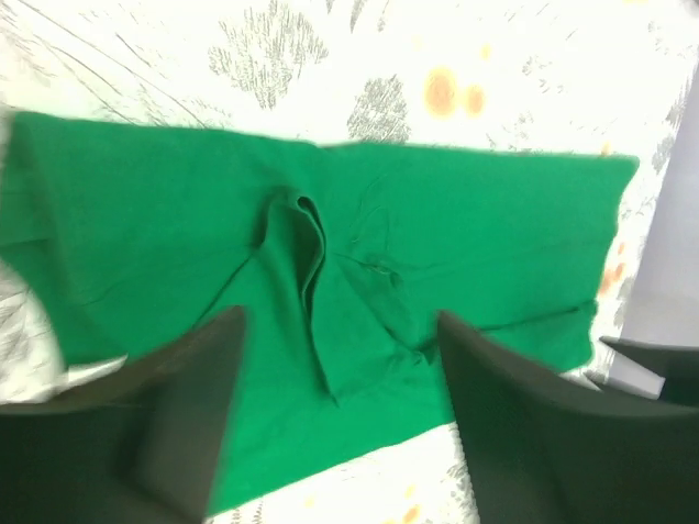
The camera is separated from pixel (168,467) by 8.9 cm.
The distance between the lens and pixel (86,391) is 7.5 cm.
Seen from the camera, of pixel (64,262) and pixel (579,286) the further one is pixel (579,286).
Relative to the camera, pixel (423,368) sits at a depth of 38.7 cm.
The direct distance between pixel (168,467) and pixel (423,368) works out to 32.0 cm.
